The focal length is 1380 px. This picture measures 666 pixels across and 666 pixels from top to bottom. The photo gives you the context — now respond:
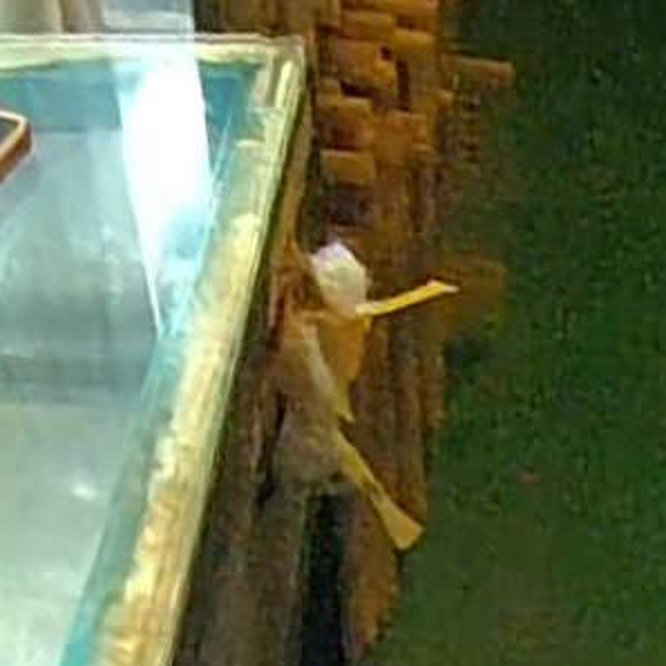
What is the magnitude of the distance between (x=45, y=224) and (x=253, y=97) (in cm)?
14.6

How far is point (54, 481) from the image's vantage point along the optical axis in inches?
22.44

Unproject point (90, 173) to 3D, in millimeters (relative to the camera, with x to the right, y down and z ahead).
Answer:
(-101, -67, 571)

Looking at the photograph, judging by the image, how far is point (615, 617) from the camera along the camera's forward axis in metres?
1.230

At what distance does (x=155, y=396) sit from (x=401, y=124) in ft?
2.652

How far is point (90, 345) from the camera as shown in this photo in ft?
2.114

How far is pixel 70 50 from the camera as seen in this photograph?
0.520 metres

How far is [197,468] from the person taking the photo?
0.350 meters

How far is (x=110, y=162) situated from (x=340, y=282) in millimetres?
166

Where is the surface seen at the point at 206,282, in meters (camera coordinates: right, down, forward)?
(-0.037, -0.015, 0.401)

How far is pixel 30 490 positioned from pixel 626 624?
2.540ft

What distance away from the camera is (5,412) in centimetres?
60.8

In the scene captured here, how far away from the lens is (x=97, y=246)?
1.999 ft

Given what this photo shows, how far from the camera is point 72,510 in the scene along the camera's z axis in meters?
0.552

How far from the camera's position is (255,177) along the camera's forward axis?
448 millimetres

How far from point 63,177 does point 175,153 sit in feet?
0.237

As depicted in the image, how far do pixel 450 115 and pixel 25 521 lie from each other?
0.824m

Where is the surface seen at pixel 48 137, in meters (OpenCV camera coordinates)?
(-0.115, -0.079, 0.553)
